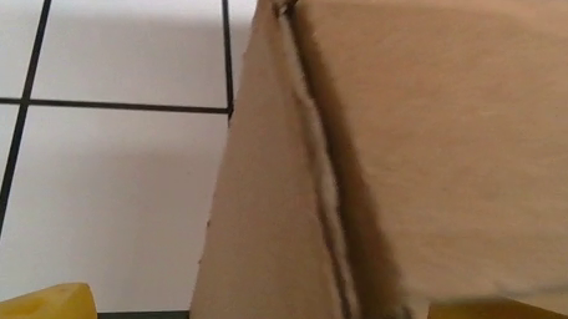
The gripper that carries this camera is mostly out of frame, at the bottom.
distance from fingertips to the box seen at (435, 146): 0.050 m
